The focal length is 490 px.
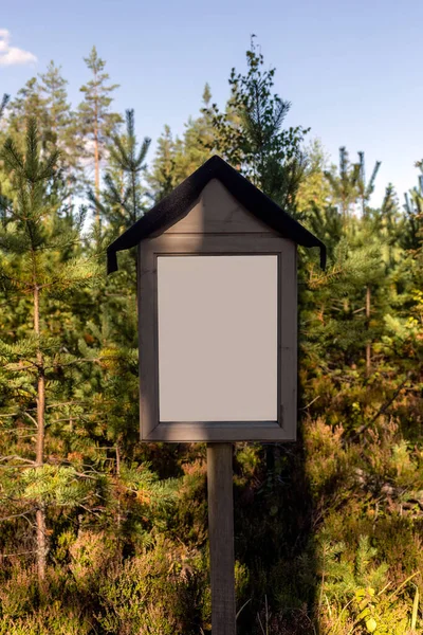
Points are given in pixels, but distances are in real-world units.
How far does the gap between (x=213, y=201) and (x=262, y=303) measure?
481 millimetres

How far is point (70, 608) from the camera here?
356 cm

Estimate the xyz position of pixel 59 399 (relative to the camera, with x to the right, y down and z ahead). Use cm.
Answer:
(-144, 78, 468)

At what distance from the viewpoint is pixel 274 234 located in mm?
2068

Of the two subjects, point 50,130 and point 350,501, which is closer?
point 350,501

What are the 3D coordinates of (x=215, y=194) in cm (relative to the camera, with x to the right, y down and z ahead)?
(2, -52, 210)

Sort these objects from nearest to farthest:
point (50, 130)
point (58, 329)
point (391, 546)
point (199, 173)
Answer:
point (199, 173)
point (391, 546)
point (58, 329)
point (50, 130)

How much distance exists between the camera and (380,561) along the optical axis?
4367 millimetres

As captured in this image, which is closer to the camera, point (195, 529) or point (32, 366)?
point (32, 366)

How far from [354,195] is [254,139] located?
2691mm

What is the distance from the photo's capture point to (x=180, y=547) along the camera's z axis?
482 cm

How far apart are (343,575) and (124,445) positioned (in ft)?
8.73

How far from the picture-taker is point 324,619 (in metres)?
3.48

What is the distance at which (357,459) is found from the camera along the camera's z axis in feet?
19.2

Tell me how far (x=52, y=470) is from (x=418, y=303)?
7224 millimetres

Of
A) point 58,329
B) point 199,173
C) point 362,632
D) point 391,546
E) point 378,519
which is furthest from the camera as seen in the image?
point 58,329

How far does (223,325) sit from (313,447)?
465 centimetres

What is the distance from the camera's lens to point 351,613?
3.75m

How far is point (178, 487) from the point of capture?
5.02 m

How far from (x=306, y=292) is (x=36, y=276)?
374 cm

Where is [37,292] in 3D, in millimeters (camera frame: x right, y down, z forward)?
(-1396, -199, 3965)

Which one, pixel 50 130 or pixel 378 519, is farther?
pixel 50 130

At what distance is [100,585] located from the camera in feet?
12.5
